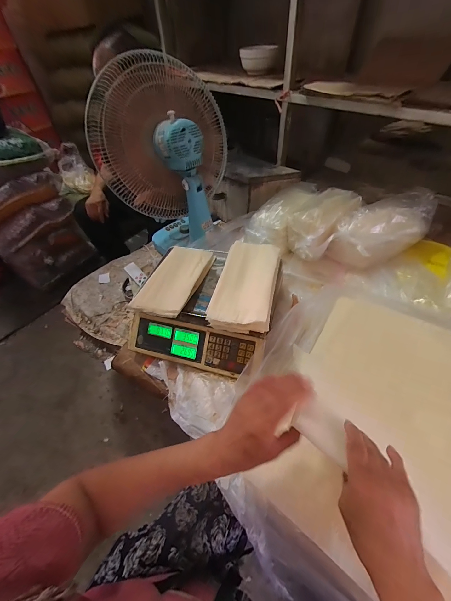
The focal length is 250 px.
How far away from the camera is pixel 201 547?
1.400ft

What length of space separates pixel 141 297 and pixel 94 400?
0.730 metres

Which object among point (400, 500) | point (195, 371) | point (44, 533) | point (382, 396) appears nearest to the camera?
point (44, 533)

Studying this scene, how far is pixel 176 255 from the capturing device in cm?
69.0

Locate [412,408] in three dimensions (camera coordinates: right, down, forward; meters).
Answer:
(0.325, 0.188, 0.431)

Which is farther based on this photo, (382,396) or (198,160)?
(198,160)

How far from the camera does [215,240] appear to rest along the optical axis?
832 millimetres

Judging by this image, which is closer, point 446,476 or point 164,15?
point 446,476

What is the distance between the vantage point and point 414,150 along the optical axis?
1.055 metres

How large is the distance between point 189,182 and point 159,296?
350 millimetres

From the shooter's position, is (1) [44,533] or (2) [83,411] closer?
(1) [44,533]

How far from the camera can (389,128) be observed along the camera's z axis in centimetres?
105.5

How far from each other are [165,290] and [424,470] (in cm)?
57.4

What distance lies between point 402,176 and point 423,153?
0.343 ft

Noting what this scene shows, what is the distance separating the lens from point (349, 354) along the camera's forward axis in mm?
510

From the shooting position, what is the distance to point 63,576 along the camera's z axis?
0.206 m

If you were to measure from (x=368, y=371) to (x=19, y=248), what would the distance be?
1.585 metres

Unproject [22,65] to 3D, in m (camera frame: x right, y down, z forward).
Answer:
(-1.229, -1.428, 1.504)

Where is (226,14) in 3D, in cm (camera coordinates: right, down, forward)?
(0.7, -139.7, 120.8)

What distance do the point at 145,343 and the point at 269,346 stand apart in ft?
0.999

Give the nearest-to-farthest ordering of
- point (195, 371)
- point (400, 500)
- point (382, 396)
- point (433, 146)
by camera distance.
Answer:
point (400, 500)
point (382, 396)
point (195, 371)
point (433, 146)

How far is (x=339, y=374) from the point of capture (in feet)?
1.541

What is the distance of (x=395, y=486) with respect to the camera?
0.262 meters
